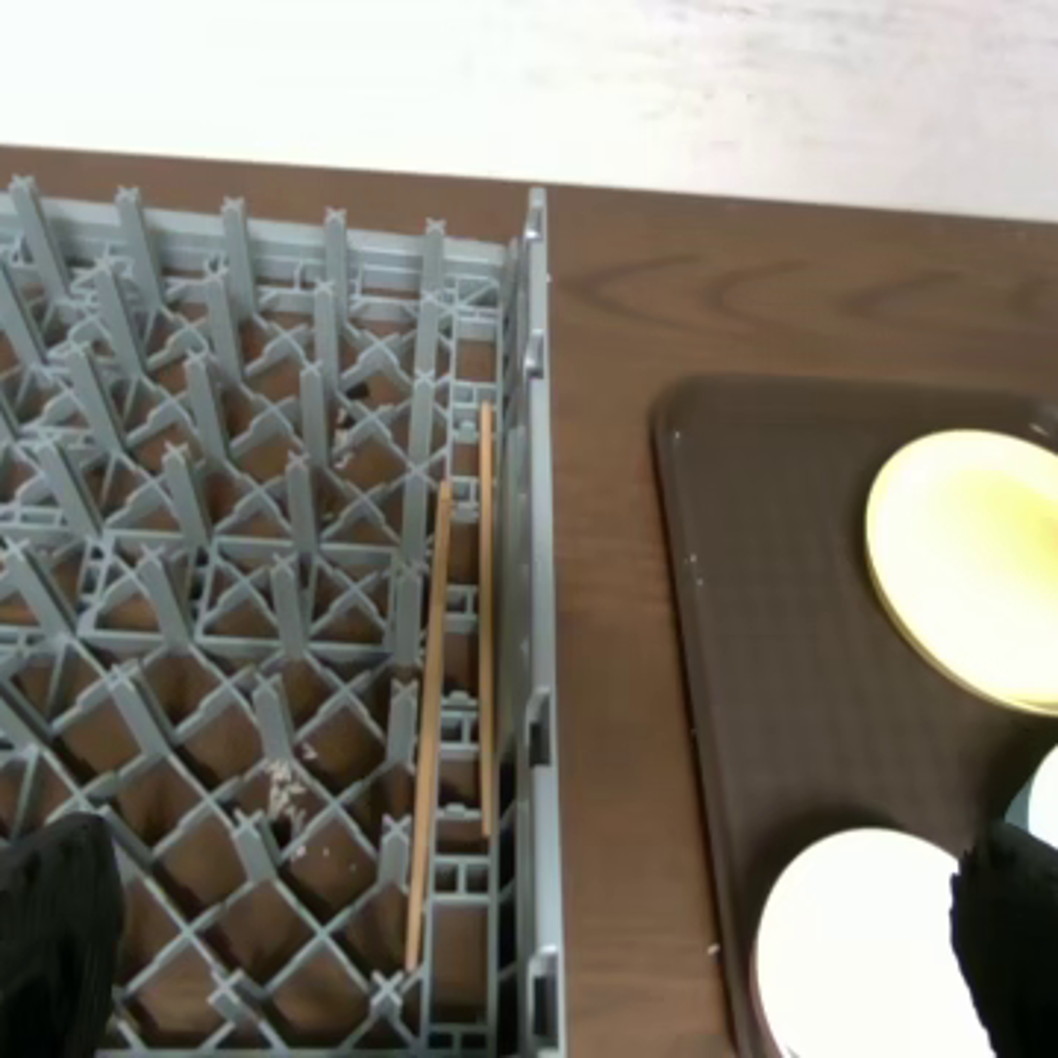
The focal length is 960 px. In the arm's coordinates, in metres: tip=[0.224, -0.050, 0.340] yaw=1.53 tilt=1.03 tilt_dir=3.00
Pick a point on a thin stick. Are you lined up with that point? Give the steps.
Thin stick: at (439, 542)
Where the gripper would land if lowered vertically: below the picture
Offset right in the picture ≈ 0.001 m
Offset up in the picture ≈ 0.238 m
Picture right, in the arm's axes = (cos(yaw), sin(yaw)) = (cos(1.53), sin(1.53)) = (0.041, 0.999)
Picture up, in the arm's axes = (-sin(yaw), cos(yaw)) = (-0.999, 0.041)
Move = offset right · picture right + offset up · picture up = 0.001 · (0.041, 0.999) + 0.238 · (-0.999, 0.041) = (-0.238, 0.011) m
Goal = tip + move = (0.224, -0.050) + (-0.238, 0.011) = (-0.014, -0.039) m
Distance to move = √((-0.238)² + 0.011²) = 0.238 m
Lined up (within 0.02 m)? 0.238 ≥ 0.02, so no
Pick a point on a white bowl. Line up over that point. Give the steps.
White bowl: at (859, 985)
Where the gripper would land if lowered vertically: below the picture
Offset right in the picture ≈ 0.203 m
Offset up in the picture ≈ 0.036 m
Picture right, in the arm's axes = (cos(yaw), sin(yaw)) = (cos(1.53), sin(1.53)) = (0.041, 0.999)
Picture up, in the arm's axes = (-sin(yaw), cos(yaw)) = (-0.999, 0.041)
Move = offset right · picture right + offset up · picture up = 0.203 · (0.041, 0.999) + 0.036 · (-0.999, 0.041) = (-0.028, 0.204) m
Goal = tip + move = (0.224, -0.050) + (-0.028, 0.204) = (0.196, 0.154) m
Distance to move = √((-0.028)² + 0.204²) = 0.206 m
Already lined up (within 0.02 m)? 0.206 ≥ 0.02, so no
